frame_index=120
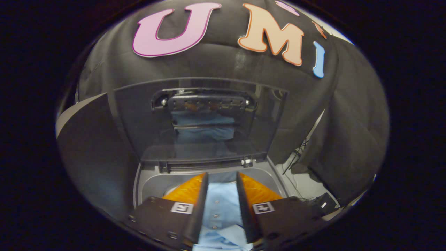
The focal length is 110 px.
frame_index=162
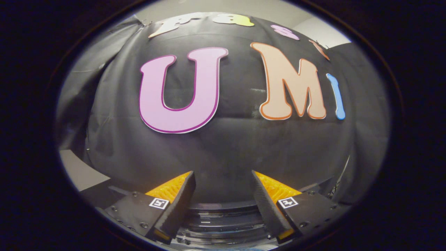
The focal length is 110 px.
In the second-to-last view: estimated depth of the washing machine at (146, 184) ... 176 millimeters
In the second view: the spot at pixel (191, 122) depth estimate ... 282 millimeters
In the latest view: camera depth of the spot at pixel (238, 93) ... 289 millimeters
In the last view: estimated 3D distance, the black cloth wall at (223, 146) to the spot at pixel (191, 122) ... 107 millimeters
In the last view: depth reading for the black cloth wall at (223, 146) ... 293 millimeters
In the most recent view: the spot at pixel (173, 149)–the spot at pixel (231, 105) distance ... 207 millimeters
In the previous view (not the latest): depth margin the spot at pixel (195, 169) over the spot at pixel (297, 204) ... 180 millimeters
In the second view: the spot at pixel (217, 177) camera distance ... 293 millimeters
